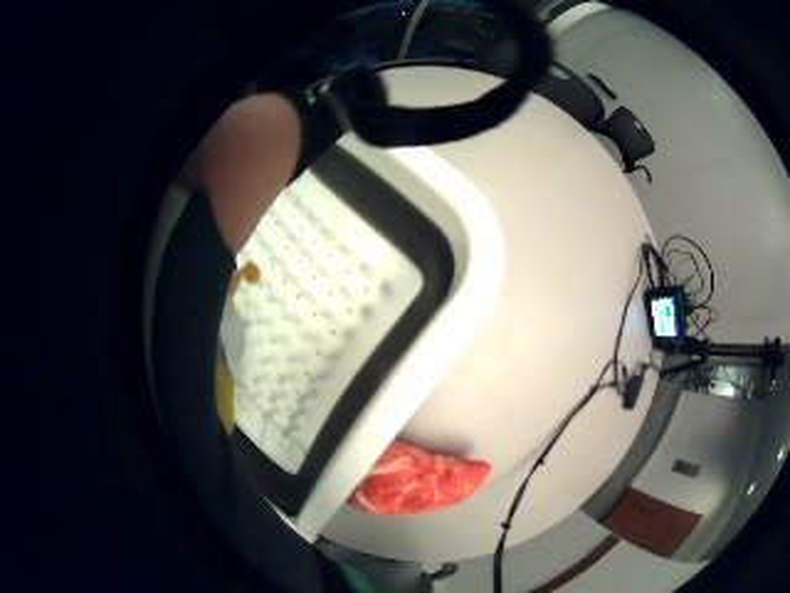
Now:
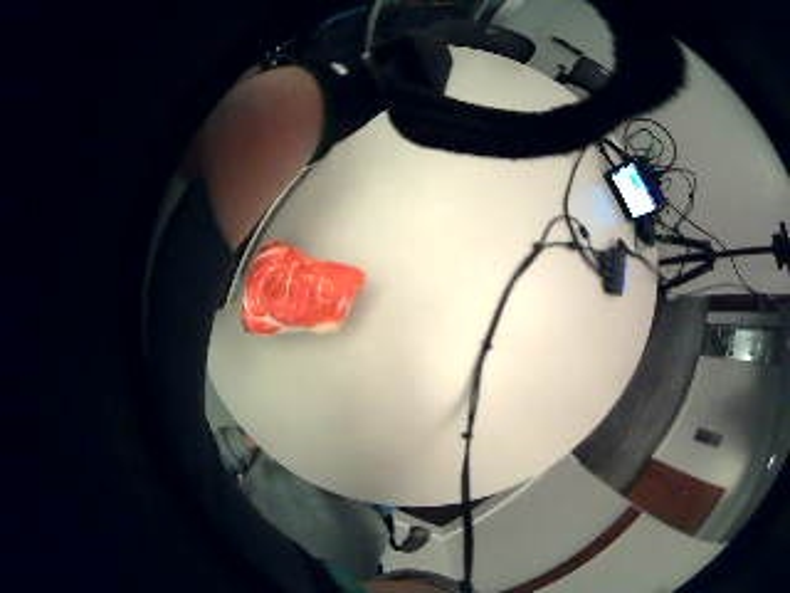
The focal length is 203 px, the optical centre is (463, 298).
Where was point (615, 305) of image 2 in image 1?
[628, 414]
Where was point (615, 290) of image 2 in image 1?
[631, 404]
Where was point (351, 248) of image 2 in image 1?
[452, 417]
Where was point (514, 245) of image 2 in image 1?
[578, 396]
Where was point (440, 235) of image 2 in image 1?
[531, 401]
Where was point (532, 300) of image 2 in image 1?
[578, 430]
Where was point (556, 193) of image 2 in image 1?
[613, 337]
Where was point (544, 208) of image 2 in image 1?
[603, 356]
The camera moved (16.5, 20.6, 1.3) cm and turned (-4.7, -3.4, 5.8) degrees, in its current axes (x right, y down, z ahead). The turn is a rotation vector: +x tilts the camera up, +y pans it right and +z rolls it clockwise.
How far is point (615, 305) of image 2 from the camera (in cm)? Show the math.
Same point in image 1: (628, 414)
Lens distortion: too large to triangulate
Depth by eye: about 32.5 cm
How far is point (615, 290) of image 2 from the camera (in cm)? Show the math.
Same point in image 1: (631, 404)
Lens distortion: too large to triangulate
Depth by eye: about 30.4 cm
